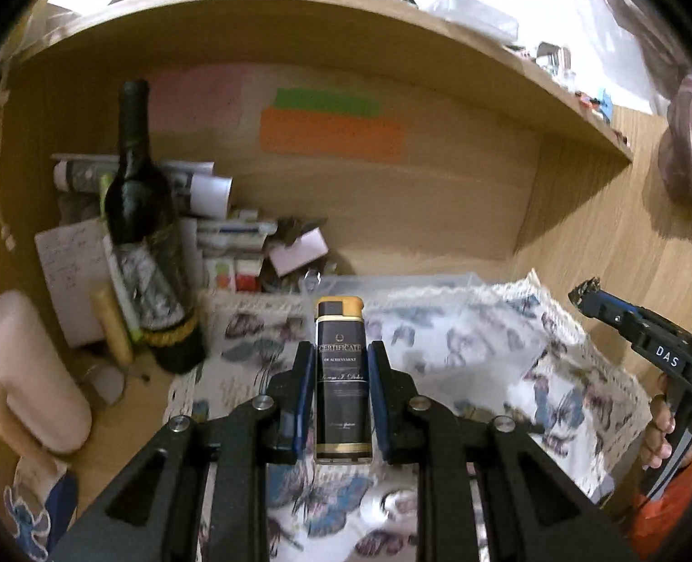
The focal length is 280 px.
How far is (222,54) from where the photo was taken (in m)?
0.220

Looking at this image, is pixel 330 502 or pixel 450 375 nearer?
pixel 330 502

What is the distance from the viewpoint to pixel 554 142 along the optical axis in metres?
0.380

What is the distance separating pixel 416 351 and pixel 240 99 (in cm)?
40.0

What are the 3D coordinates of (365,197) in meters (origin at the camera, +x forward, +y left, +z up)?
(0.409, -0.029, 0.126)

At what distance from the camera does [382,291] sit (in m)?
0.403

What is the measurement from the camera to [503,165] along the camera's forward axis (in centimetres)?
42.5

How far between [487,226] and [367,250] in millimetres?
251

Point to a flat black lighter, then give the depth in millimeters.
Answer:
(341, 381), 108 millimeters

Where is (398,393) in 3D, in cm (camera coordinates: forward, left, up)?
(8.3, -1.7, -3.6)

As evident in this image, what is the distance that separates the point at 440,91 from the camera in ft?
1.073

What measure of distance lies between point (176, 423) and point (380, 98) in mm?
413

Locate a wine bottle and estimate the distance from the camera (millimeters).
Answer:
(147, 240), 180 millimeters

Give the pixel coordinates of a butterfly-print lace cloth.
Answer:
[546, 349]

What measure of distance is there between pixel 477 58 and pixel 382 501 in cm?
36.9

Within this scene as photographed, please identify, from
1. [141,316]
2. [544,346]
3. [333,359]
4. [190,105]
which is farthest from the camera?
[544,346]

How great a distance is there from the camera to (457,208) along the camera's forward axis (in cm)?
45.4

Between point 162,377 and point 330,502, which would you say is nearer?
point 330,502

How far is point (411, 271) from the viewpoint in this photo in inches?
19.74

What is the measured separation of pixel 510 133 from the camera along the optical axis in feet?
1.284
